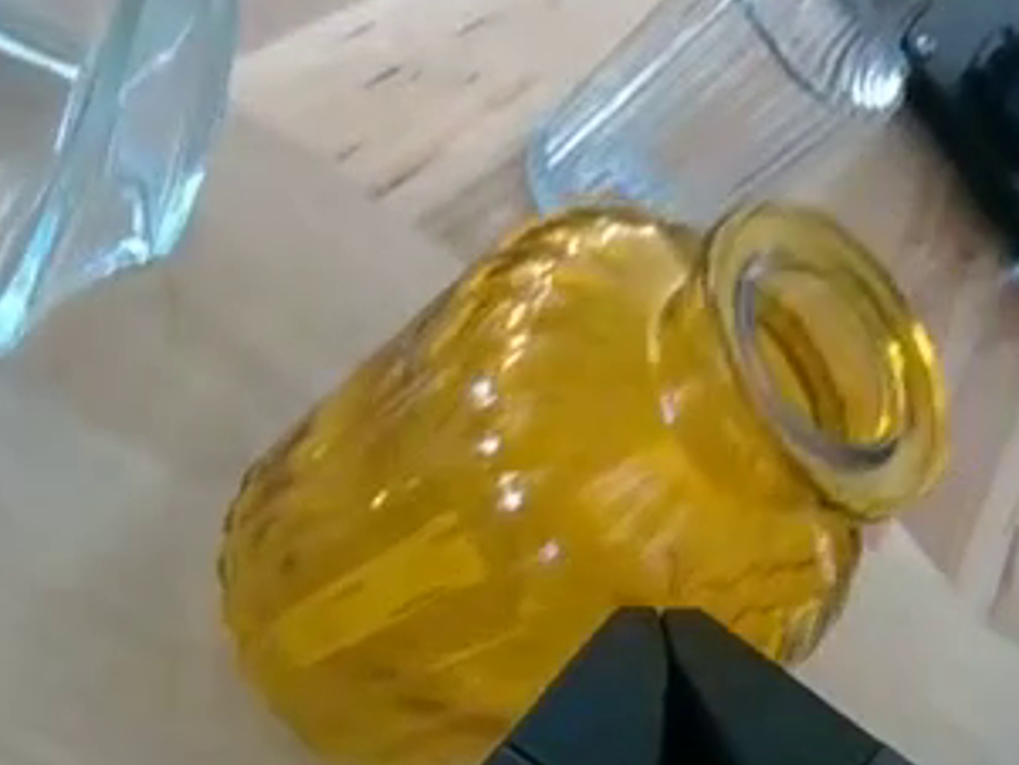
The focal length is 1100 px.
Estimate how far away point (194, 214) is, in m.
0.186
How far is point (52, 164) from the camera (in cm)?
17.2
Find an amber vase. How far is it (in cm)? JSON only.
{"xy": [638, 424], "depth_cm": 11.7}
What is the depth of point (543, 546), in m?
0.118
